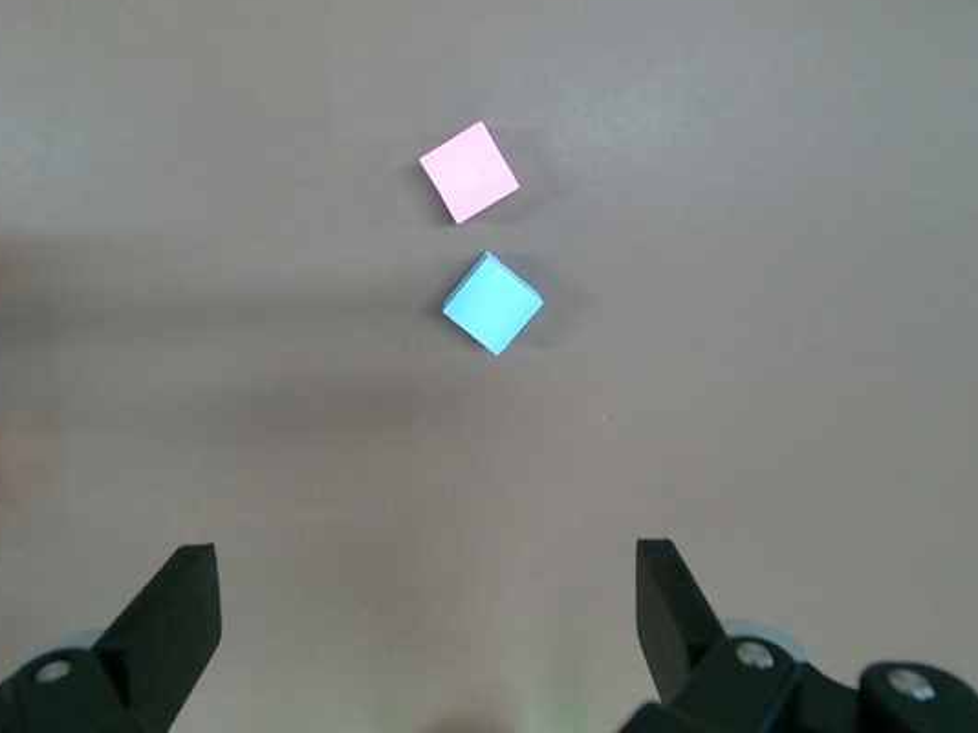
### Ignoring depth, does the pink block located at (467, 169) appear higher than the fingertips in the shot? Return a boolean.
True.

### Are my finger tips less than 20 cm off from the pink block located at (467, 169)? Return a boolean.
False

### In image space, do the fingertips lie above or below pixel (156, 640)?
The fingertips appear above pixel (156, 640) in the picture.

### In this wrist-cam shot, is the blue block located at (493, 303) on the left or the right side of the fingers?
With respect to the fingers, the blue block located at (493, 303) is located on the right.

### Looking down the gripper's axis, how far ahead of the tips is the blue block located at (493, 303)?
Along the tool axis, the blue block located at (493, 303) sits beyond the tool tip by 428 mm.

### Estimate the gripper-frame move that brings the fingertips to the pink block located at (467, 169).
In the end effector's own frame, reaching the pink block located at (467, 169) takes a move of 9 mm to the right, 113 mm up and 424 mm forward.

